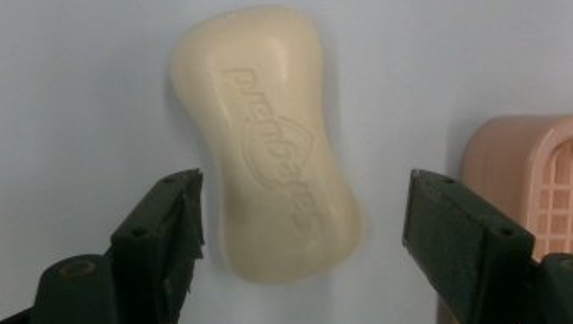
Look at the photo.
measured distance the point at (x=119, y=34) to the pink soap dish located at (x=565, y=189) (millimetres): 180
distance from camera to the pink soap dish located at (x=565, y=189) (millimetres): 148
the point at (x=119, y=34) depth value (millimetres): 132
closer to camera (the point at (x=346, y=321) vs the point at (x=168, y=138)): point at (x=168, y=138)
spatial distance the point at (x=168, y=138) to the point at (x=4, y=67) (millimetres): 62
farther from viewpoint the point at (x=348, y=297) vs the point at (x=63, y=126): point at (x=348, y=297)
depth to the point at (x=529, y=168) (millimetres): 125
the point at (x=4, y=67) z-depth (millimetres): 127
